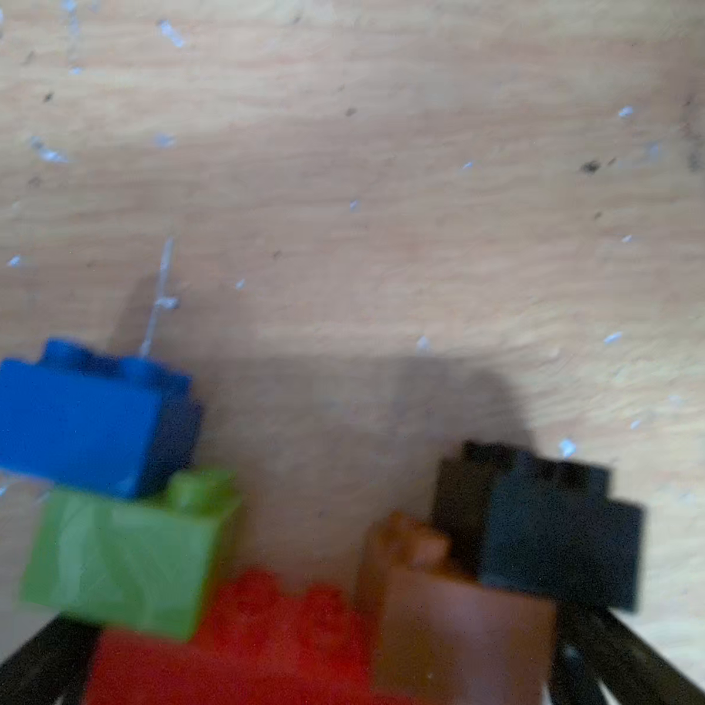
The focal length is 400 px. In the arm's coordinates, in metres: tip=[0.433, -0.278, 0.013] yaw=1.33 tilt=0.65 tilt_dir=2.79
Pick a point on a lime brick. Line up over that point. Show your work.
Lime brick: at (126, 559)
Where the gripper would land: (324, 575)
Offset right in the picture ≈ -0.036 m
Offset up in the picture ≈ 0.013 m
Picture right, in the arm's axes = (cos(yaw), sin(yaw)) = (cos(1.33), sin(1.33)) = (0.238, 0.971)
Picture up, in the arm's axes = (-sin(yaw), cos(yaw)) = (-0.971, 0.238)
Move = offset right * picture right + offset up * picture up = -0.036 * (0.238, 0.971) + 0.013 * (-0.971, 0.238) = (-0.021, -0.032) m
Goal = tip + move = (0.433, -0.278) + (-0.021, -0.032) = (0.412, -0.310) m
Length of the move = sqrt((-0.021)^2 + (-0.032)^2) = 0.038 m
Lined up before moving (within 0.02 m)? 0.038 >= 0.02, so no
